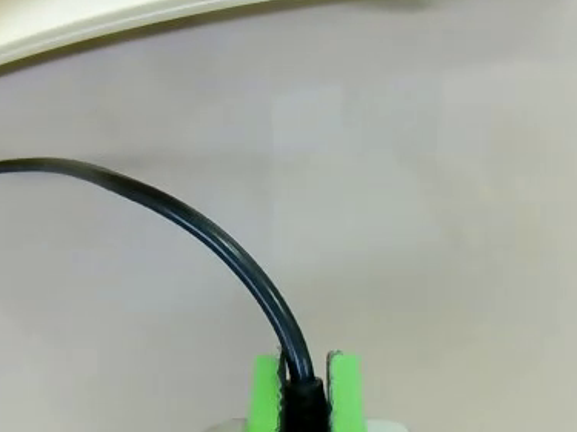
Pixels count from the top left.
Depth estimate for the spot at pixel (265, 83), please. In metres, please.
~0.387 m
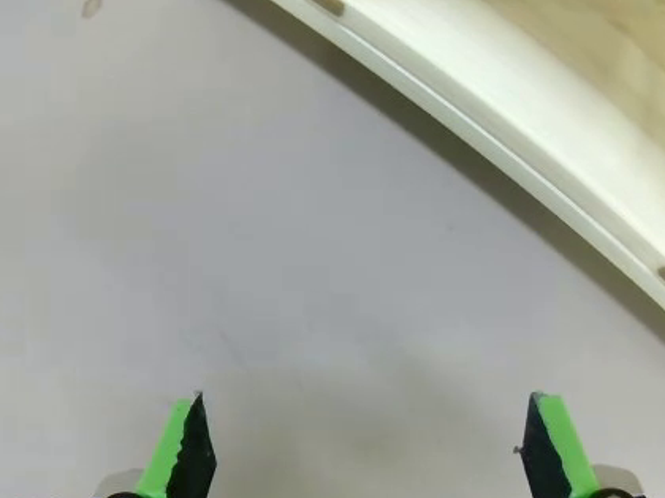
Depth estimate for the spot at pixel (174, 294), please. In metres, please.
~0.254 m
